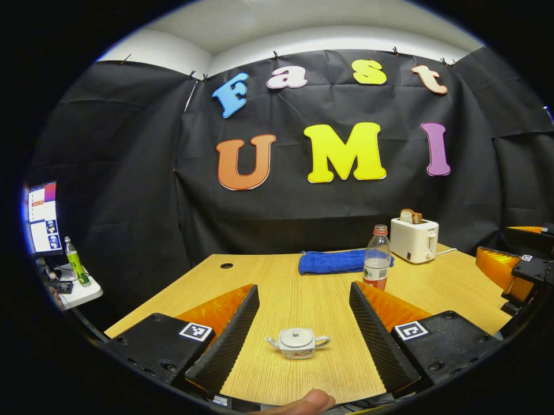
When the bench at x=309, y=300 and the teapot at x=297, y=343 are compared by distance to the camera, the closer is the teapot.
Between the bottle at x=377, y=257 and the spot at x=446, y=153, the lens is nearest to the bottle at x=377, y=257.
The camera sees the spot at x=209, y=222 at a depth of 87 cm.
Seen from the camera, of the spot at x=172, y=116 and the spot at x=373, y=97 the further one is the spot at x=172, y=116.
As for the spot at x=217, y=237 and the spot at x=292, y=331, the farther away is the spot at x=217, y=237.
